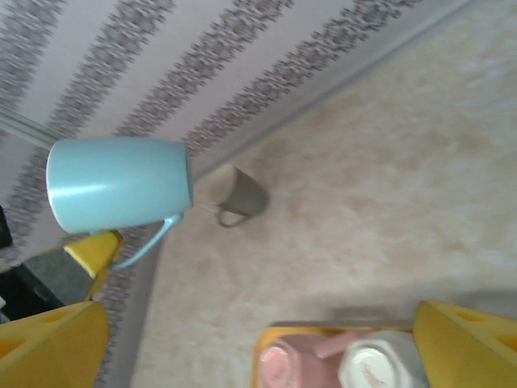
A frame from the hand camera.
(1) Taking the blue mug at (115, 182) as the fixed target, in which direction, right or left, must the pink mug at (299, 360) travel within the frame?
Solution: left
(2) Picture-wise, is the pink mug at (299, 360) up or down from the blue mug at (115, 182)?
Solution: down
